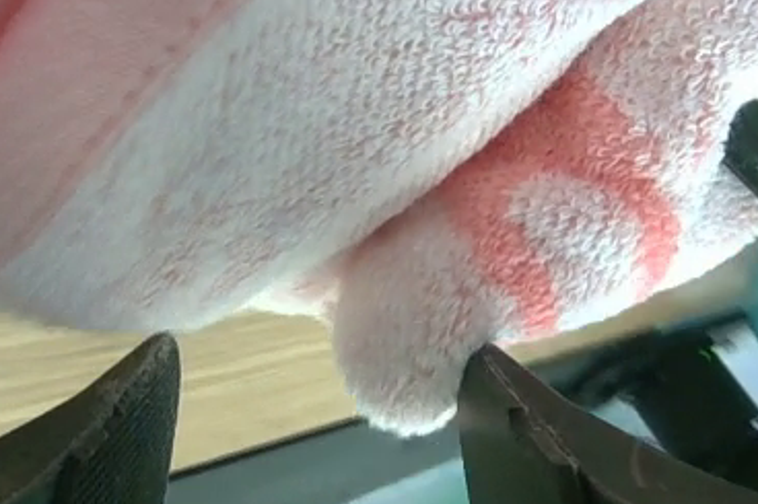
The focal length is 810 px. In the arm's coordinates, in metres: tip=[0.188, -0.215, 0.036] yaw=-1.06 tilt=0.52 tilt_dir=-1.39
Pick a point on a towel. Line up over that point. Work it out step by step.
Towel: at (384, 46)
Spot straight below the gripper: (323, 350)
Error right in the picture ≈ 0.015 m
Error up in the picture ≈ 0.059 m
Picture right, in the arm's axes = (cos(yaw), sin(yaw)) = (cos(-1.06), sin(-1.06)) = (0.489, -0.872)
Picture up, in the arm's axes = (-sin(yaw), cos(yaw)) = (0.872, 0.489)
Move = error right × picture right + error up × picture up = 0.015 × (0.489, -0.872) + 0.059 × (0.872, 0.489) = (0.059, 0.016) m
Target = tip + move = (0.188, -0.215) + (0.059, 0.016) = (0.247, -0.199) m
Length of the move = √(0.059² + 0.016²) = 0.061 m
Lined up before the move (within 0.02 m)? 0.061 ≥ 0.02, so no
